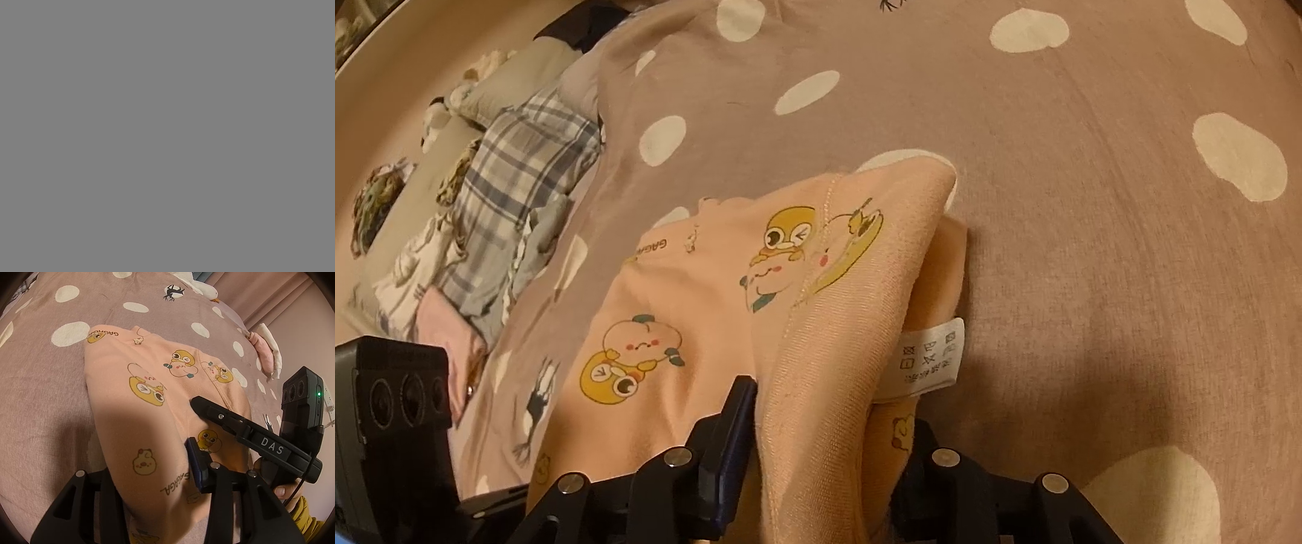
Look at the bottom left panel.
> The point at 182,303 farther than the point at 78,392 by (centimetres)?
19.1
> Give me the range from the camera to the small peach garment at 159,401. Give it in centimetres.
9.4
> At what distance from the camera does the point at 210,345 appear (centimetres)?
30.4
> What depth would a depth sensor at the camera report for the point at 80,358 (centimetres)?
11.6
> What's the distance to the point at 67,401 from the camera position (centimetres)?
9.4
